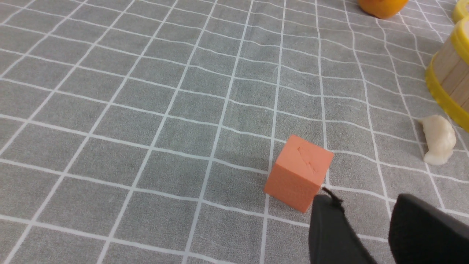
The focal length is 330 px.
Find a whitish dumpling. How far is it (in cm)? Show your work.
Location: (438, 139)
Opposite edges: (434, 114), (442, 164)
Apparent size = √((442 - 434)² + (164 - 114)²) = 51 px
True size ≈ 5.0 cm
Depth = focal length · true size / apparent size = 330 · 5.0 / 51 = 32.4 cm
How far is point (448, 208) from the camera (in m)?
0.28
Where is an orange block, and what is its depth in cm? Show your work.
Location: (298, 172)
Opposite edges: (283, 202), (313, 144)
Apparent size = √((313 - 283)² + (202 - 144)²) = 65 px
True size ≈ 4.8 cm
Depth = focal length · true size / apparent size = 330 · 4.8 / 65 = 24.4 cm
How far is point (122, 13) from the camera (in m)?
0.40
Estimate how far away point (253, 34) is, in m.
0.42
